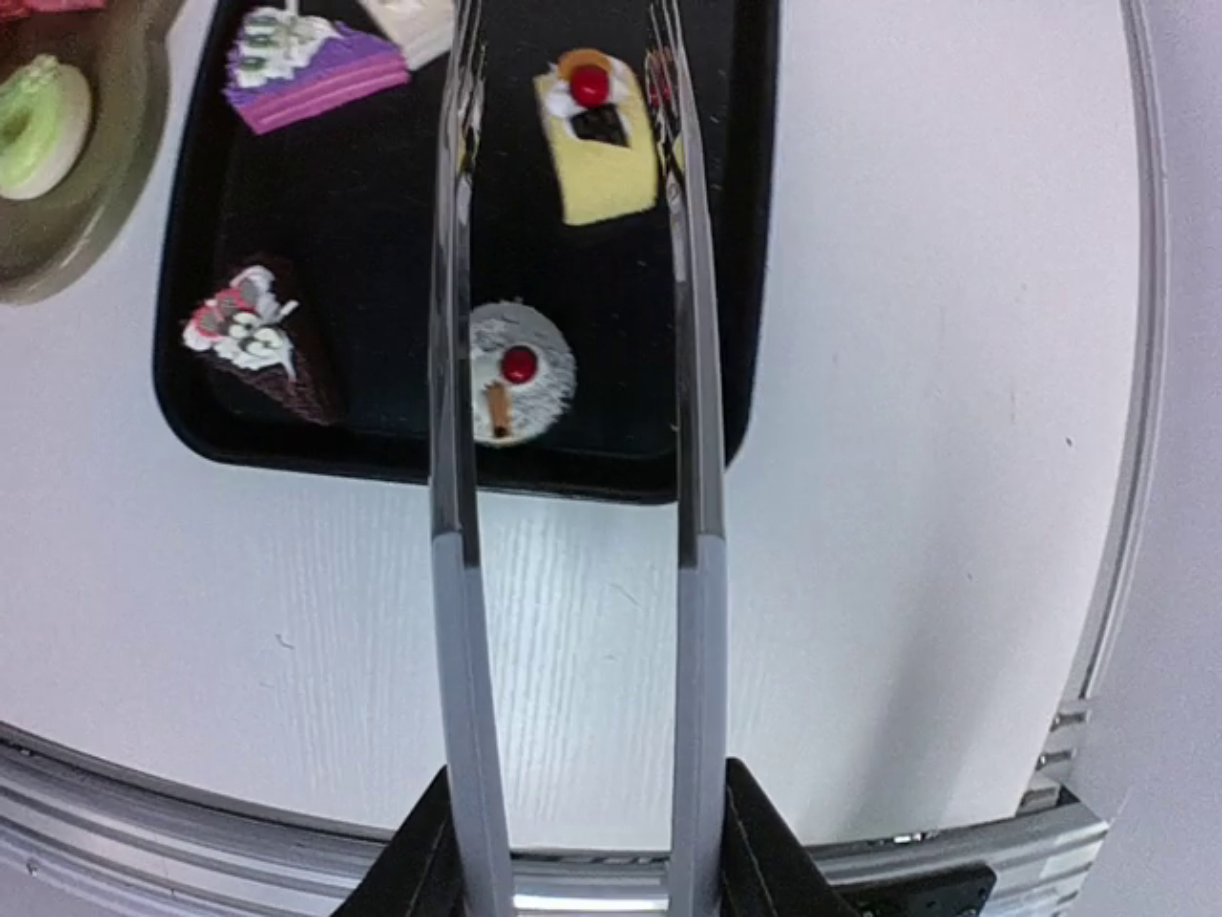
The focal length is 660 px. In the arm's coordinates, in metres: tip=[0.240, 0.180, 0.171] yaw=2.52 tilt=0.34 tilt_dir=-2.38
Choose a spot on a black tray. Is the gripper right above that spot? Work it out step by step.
Black tray: pixel (329, 191)
Spot straight below the gripper: (565, 532)
Error right in the image ≈ -0.095 m
Error up in the image ≈ 0.145 m
Image right, in the arm's axes = (cos(yaw), sin(yaw)) = (cos(2.52), sin(2.52)) = (-0.813, 0.582)
Image up, in the arm's axes = (-sin(yaw), cos(yaw)) = (-0.582, -0.813)
Move = error right × image right + error up × image up = -0.095 × (-0.813, 0.582) + 0.145 × (-0.582, -0.813) = (-0.007, -0.173) m
New position = tip + move = (0.240, 0.180) + (-0.007, -0.173) = (0.233, 0.007) m
Length of the move = √((-0.007)² + (-0.173)²) = 0.173 m
Lined up (within 0.02 m)? 0.173 ≥ 0.02, so no
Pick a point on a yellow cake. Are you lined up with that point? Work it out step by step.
Yellow cake: pixel (613, 195)
Spot straight below the gripper: (565, 532)
Error right in the image ≈ 0.021 m
Error up in the image ≈ 0.133 m
Image right, in the arm's axes = (cos(yaw), sin(yaw)) = (cos(2.52), sin(2.52)) = (-0.813, 0.582)
Image up, in the arm's axes = (-sin(yaw), cos(yaw)) = (-0.582, -0.813)
Move = error right × image right + error up × image up = 0.021 × (-0.813, 0.582) + 0.133 × (-0.582, -0.813) = (-0.094, -0.096) m
New position = tip + move = (0.240, 0.180) + (-0.094, -0.096) = (0.146, 0.084) m
Length of the move = √((-0.094)² + (-0.096)²) = 0.134 m
Lined up (within 0.02 m)? 0.134 ≥ 0.02, so no
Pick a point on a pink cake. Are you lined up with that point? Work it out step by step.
Pink cake: pixel (298, 67)
Spot straight below the gripper: (565, 532)
Error right in the image ≈ -0.100 m
Error up in the image ≈ 0.188 m
Image right, in the arm's axes = (cos(yaw), sin(yaw)) = (cos(2.52), sin(2.52)) = (-0.813, 0.582)
Image up, in the arm's axes = (-sin(yaw), cos(yaw)) = (-0.582, -0.813)
Move = error right × image right + error up × image up = -0.100 × (-0.813, 0.582) + 0.188 × (-0.582, -0.813) = (-0.028, -0.211) m
New position = tip + move = (0.240, 0.180) + (-0.028, -0.211) = (0.212, -0.031) m
Length of the move = √((-0.028)² + (-0.211)²) = 0.213 m
Lined up (within 0.02 m)? 0.213 ≥ 0.02, so no
